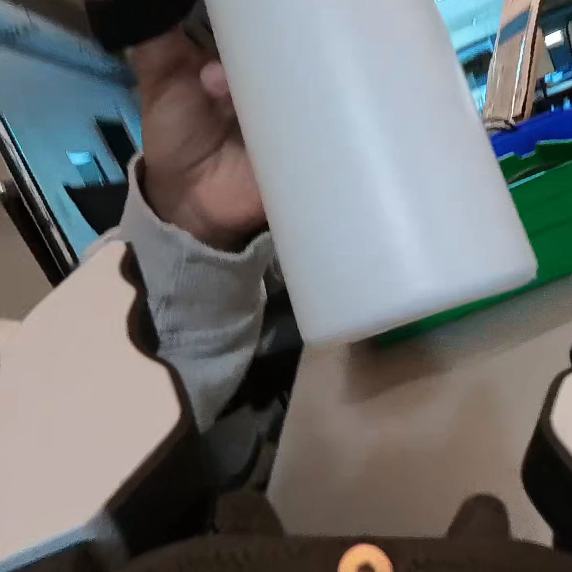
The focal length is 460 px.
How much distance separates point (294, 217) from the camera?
0.121 metres

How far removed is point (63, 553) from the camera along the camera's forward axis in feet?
0.210

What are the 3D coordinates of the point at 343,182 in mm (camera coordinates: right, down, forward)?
(15, -26, 112)

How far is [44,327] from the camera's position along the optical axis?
0.099 metres

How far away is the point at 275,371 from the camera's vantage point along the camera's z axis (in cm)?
108.6

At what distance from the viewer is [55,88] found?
4.925 metres

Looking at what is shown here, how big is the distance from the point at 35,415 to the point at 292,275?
2.49 inches

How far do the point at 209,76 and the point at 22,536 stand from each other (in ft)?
0.563

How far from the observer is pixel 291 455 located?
1.149ft

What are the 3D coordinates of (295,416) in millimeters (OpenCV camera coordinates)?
(13, 108, 405)

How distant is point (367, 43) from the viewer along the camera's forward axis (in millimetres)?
110

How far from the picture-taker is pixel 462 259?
10.5 centimetres

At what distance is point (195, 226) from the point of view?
0.247 metres

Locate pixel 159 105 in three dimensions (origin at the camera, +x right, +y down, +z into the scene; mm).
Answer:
(-53, -81, 213)
